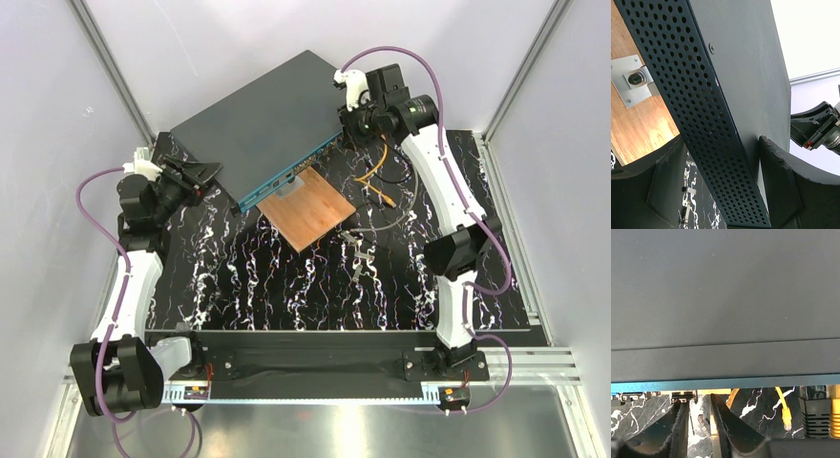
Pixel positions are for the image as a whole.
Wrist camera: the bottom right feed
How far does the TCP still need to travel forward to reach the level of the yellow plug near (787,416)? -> I'd say 0.116 m.
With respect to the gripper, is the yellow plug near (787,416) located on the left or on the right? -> Confirmed: right.
